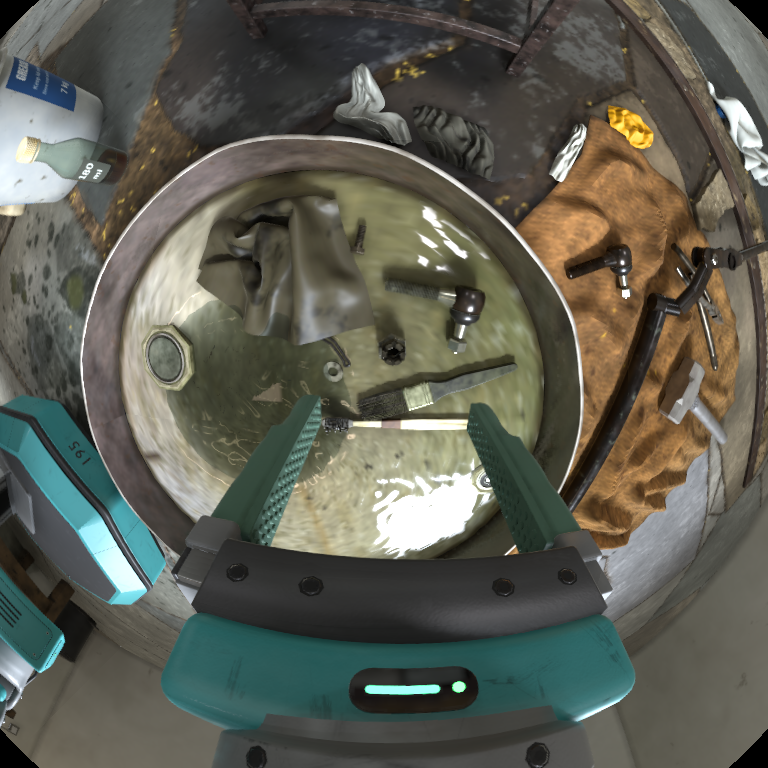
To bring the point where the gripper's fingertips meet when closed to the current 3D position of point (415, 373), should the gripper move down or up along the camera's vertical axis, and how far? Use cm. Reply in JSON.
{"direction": "up", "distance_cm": 2.7}

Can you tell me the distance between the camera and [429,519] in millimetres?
389

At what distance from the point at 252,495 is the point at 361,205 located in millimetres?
270

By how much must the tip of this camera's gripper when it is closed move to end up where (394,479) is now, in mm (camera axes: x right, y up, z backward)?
(7, -100, -198)

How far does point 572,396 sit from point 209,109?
0.533m

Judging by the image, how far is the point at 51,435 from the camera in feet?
0.893

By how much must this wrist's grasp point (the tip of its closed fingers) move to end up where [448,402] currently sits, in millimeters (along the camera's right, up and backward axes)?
(63, -4, -162)

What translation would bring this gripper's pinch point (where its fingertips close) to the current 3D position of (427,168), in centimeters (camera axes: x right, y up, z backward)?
(2.8, 18.6, -3.6)

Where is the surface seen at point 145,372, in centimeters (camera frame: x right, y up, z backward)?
(-30.8, 1.5, -32.0)

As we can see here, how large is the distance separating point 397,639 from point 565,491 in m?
0.467

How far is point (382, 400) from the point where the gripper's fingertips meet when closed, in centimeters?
15.3

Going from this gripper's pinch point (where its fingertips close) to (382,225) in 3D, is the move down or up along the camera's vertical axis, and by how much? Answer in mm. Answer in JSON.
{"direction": "up", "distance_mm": 166}

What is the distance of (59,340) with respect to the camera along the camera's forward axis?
1.062ft

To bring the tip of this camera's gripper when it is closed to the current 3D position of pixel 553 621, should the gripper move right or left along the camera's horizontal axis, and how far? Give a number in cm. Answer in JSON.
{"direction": "right", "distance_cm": 2.5}

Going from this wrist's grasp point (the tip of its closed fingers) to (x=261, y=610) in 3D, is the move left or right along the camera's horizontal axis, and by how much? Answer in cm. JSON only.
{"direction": "left", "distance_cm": 2.8}

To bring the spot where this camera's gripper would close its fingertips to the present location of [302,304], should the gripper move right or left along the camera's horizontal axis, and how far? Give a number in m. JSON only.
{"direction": "left", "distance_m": 0.080}

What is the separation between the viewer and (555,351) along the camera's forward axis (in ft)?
0.930

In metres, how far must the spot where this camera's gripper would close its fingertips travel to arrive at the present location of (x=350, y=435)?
0.189

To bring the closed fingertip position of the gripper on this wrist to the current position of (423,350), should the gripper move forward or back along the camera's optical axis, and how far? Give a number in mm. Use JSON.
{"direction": "forward", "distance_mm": 143}

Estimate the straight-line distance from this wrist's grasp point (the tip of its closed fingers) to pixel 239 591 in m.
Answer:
0.129
